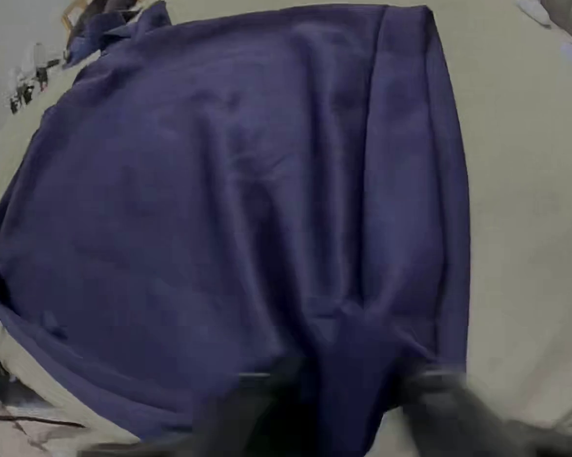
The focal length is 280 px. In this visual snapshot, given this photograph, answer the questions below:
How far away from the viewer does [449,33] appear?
0.227 m

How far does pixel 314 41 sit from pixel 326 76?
45 millimetres

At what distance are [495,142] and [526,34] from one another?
0.820 ft

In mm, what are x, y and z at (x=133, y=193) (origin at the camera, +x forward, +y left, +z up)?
(200, 121, 27)

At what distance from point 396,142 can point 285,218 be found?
0.082 metres

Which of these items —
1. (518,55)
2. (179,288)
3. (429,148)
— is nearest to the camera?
(429,148)

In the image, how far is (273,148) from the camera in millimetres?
176

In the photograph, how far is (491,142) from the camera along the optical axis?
0.166 metres

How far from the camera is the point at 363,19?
0.627 ft

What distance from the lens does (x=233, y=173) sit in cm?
17.9

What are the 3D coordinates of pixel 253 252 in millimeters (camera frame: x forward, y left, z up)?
(160, 19, -14)

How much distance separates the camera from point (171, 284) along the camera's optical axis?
172 millimetres

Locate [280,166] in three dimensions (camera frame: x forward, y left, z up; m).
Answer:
(0.170, 0.004, 0.038)

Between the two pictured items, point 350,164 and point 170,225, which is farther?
point 170,225

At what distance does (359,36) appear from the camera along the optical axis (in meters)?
0.186

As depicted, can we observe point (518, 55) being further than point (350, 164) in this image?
Yes

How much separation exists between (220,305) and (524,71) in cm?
35.1

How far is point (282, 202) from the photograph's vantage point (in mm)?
163

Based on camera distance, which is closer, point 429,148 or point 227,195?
point 429,148

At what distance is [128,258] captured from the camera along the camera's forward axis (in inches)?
7.34

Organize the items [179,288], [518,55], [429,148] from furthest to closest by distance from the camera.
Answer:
[518,55], [179,288], [429,148]

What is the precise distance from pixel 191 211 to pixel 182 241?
2.1 centimetres

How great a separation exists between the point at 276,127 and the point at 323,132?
33 millimetres
